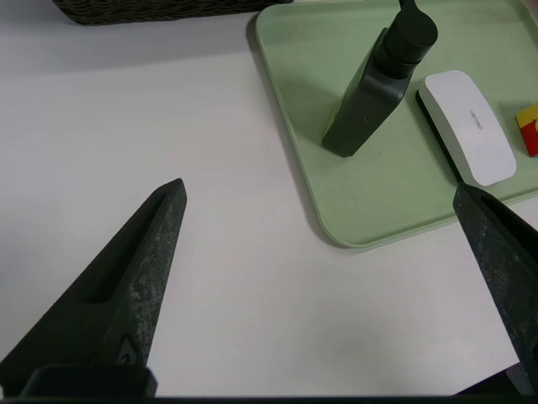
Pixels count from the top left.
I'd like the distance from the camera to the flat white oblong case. 0.360 m
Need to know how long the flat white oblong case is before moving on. 0.130 m
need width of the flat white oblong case 0.062 m
